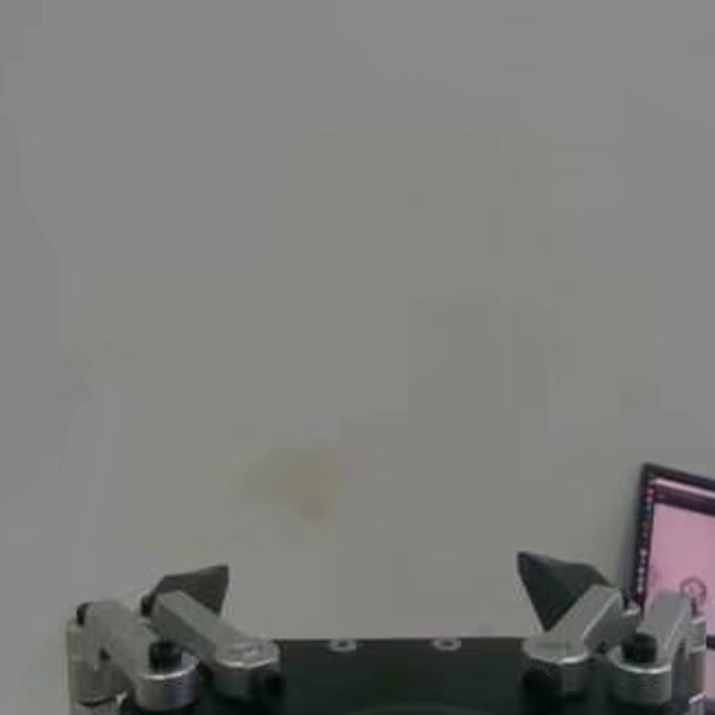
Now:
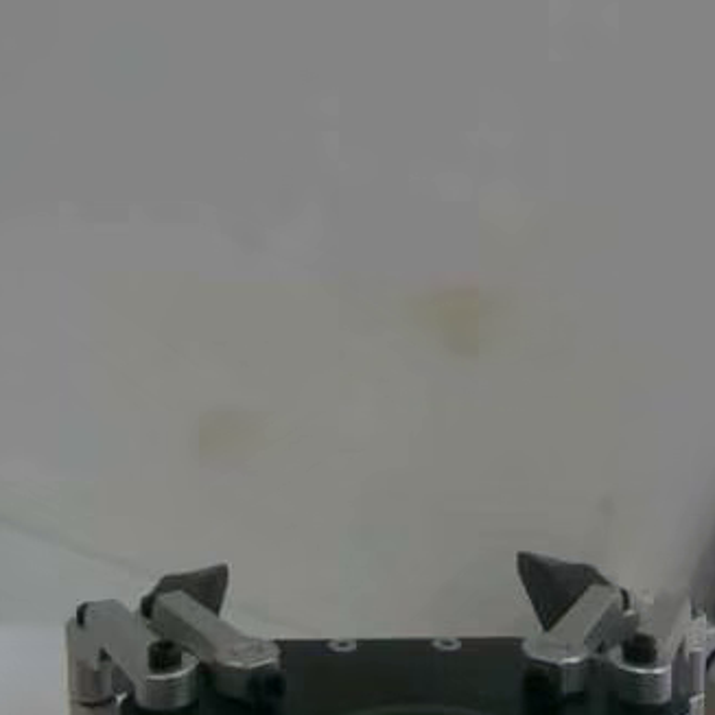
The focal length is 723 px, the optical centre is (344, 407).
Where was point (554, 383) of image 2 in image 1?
[409, 524]
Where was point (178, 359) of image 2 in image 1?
[23, 579]
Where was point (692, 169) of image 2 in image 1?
[498, 296]
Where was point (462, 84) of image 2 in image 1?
[259, 263]
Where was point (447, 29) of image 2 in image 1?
[235, 217]
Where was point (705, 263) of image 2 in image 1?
[531, 379]
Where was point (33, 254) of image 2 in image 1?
out of view
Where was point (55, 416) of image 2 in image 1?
out of view
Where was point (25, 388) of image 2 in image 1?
out of view
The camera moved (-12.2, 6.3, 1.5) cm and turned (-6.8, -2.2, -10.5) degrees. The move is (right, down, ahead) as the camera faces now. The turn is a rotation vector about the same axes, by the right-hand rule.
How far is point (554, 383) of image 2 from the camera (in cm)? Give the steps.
Match in image 1: (409, 524)
Lens distortion: small
Corrected for the turn = (409, 524) rotated by (6.8, 2.2, 10.5) degrees = (421, 450)
Shift in x = 421 - 554 = -133 px
Pixels from centre = 421 - 344 = 77 px
Depth = (focal length × move right - pixels from centre × move ahead) / shift = (723 × (-12.2) - 77 × 1.5) / (-133) = (-8820.6 - 115.5) / (-133) = -8936.1 / (-133) = 67.2 cm
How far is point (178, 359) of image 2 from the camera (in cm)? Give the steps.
Match in image 1: (23, 579)
Lens distortion: small
Corrected for the turn = (23, 579) rotated by (6.8, 2.2, 10.5) degrees = (43, 432)
Shift in x = 43 - 178 = -135 px
Pixels from centre = 43 - 344 = -301 px
Depth = (focal length × move right - pixels from centre × move ahead) / shift = (723 × (-12.2) - (-301) × 1.5) / (-135) = (-8820.6 - (-451.5)) / (-135) = -8369.1 / (-135) = 62.0 cm
